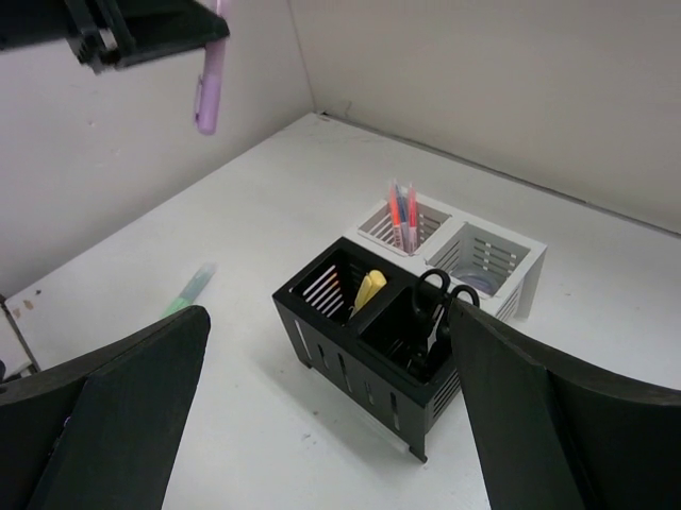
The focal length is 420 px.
Which of point (205, 403) and point (163, 65) is at the front, depth-wise? -> point (205, 403)
Depth reading at point (75, 266) (mm)? -> 711 mm
How far is point (255, 208) to point (205, 403) (mm)? -> 359 mm
How far off is point (375, 36) from whoever took this picture (mm)? -> 757 mm
the depth at point (253, 244) (mm)? -> 678 mm
